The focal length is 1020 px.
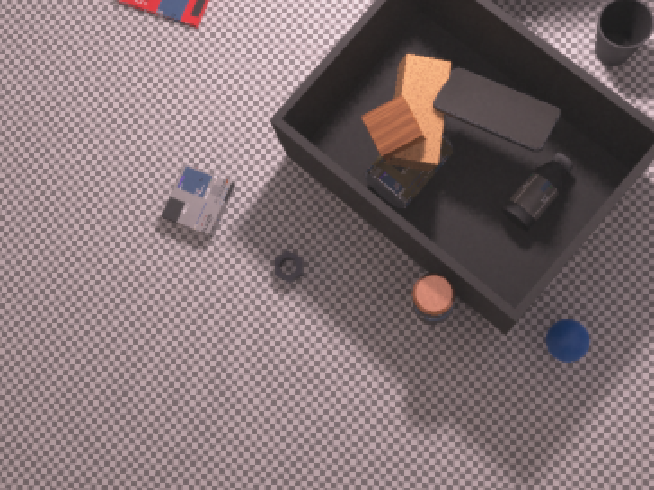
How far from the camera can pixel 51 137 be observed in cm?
151.1

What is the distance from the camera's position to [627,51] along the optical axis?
1.37 metres

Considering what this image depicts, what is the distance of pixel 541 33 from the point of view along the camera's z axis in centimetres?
146.9

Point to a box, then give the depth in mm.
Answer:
(198,201), 1444 mm

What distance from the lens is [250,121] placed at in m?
1.49

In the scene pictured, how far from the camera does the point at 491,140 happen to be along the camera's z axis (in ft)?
4.74

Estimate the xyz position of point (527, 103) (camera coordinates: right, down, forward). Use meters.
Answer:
(0.259, -0.184, 1.323)

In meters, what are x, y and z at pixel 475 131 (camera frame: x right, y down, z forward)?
(0.210, -0.160, 1.448)

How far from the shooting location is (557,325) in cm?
134.6

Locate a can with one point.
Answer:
(433, 298)

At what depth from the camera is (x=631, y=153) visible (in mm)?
1366

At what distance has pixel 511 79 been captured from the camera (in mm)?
1457

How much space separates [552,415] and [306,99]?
0.53 meters

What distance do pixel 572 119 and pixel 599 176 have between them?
0.09 m
